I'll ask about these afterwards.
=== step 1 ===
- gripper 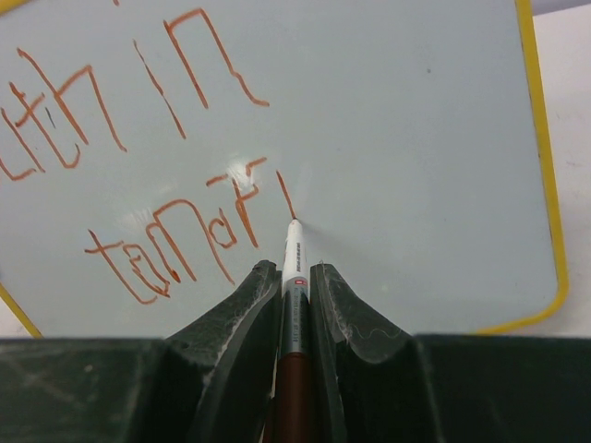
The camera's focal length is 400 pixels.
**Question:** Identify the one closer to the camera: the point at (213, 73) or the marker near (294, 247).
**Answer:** The marker near (294, 247)

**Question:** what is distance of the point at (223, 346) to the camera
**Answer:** 7.2 centimetres

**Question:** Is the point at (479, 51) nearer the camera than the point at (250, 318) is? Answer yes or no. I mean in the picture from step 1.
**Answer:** No

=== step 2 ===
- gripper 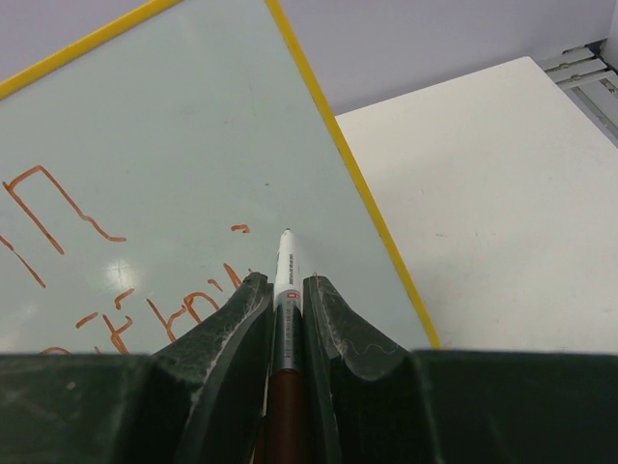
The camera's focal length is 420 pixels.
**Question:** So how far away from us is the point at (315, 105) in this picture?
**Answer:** 22.3 centimetres

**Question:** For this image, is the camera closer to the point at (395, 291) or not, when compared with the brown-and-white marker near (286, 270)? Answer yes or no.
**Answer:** No

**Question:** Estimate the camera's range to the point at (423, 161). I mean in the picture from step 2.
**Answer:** 45.5 centimetres

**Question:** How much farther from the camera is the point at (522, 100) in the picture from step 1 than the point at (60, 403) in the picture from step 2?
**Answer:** 17.5 centimetres

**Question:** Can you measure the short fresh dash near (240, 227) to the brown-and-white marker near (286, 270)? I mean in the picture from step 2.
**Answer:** 10.0 centimetres

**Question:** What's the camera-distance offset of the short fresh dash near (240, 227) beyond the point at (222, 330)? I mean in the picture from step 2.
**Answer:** 14.5 centimetres

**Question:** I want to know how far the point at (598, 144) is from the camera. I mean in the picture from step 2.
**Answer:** 40.1 centimetres

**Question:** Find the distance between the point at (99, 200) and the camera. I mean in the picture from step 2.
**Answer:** 21.2 centimetres

